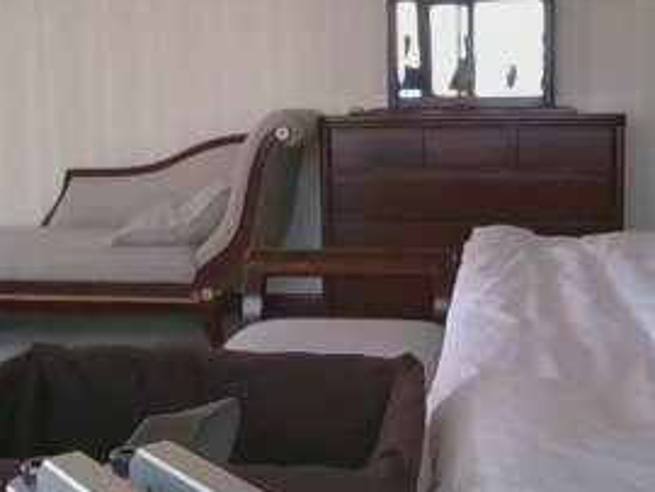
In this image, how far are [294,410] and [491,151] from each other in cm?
259.9

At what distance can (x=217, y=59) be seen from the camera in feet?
13.040

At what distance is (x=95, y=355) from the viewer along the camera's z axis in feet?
3.256

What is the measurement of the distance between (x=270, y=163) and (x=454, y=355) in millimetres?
2291

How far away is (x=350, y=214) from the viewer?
3.533m

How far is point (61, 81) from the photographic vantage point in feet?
13.362

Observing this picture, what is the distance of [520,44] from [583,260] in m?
2.237

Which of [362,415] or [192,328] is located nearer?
[362,415]

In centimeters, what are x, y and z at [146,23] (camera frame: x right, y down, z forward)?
(-74.2, -92.7, 399.2)

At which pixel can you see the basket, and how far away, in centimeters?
(319, 418), 96.1 centimeters

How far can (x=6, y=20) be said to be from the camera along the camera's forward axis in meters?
4.068

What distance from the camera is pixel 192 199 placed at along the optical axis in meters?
3.463

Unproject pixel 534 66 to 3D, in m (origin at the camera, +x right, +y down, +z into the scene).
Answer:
(0.839, -0.725, 3.781)

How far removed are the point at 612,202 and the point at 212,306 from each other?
1473mm

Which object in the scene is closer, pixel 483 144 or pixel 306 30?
pixel 483 144

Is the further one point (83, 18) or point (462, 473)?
point (83, 18)

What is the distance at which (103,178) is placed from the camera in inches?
156.29

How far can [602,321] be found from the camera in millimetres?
1238
